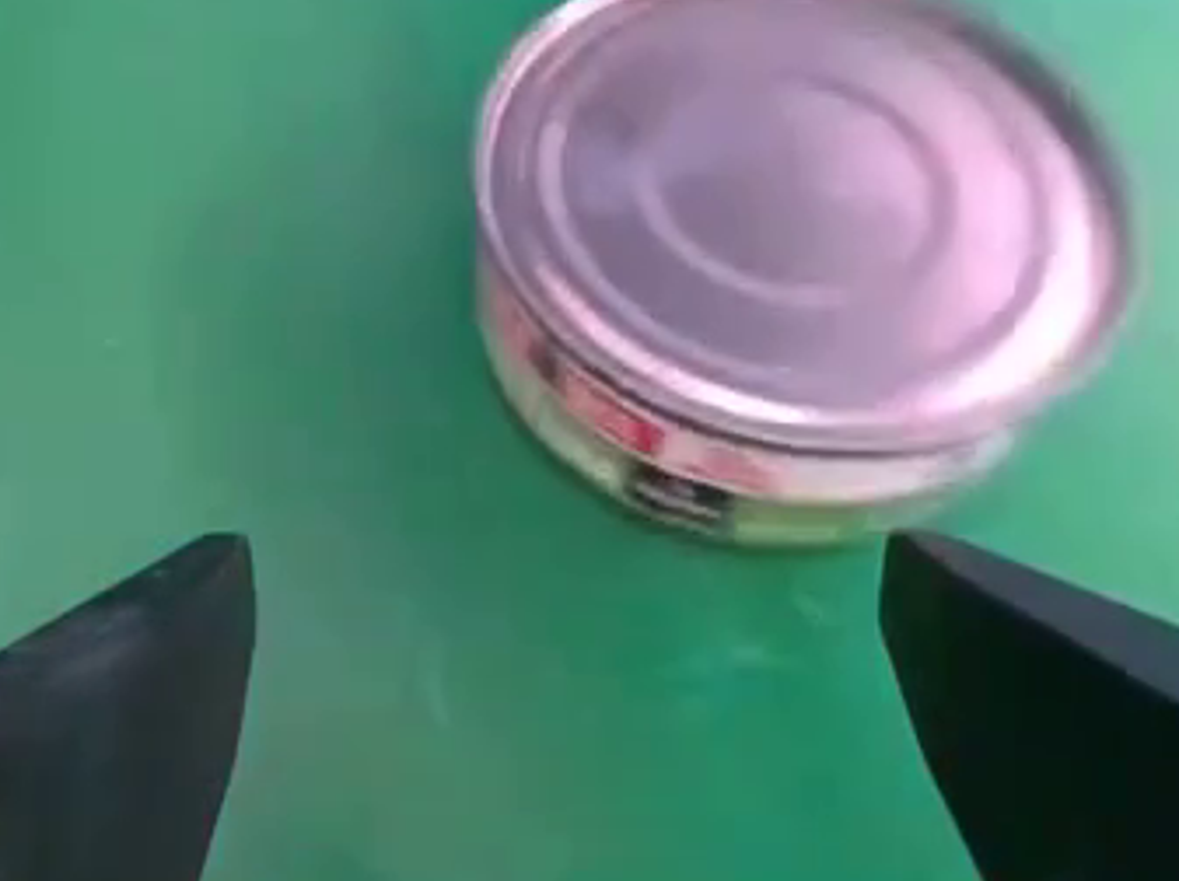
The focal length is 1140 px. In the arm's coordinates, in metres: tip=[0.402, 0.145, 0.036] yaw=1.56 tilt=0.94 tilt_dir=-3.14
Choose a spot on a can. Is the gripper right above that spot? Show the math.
Can: pixel (809, 260)
Spot straight below the gripper: (564, 705)
Offset right in the picture ≈ 0.030 m
Offset up in the picture ≈ 0.043 m
Picture right, in the arm's axes = (cos(yaw), sin(yaw)) = (cos(1.56), sin(1.56)) = (0.011, 1.000)
Picture up, in the arm's axes = (-sin(yaw), cos(yaw)) = (-1.000, 0.011)
Move = offset right × picture right + offset up × picture up = 0.030 × (0.011, 1.000) + 0.043 × (-1.000, 0.011) = (-0.043, 0.030) m
Target = tip + move = (0.402, 0.145) + (-0.043, 0.030) = (0.359, 0.175) m
Distance to move = √((-0.043)² + 0.030²) = 0.052 m
Lined up (within 0.02 m)? 0.052 ≥ 0.02, so no
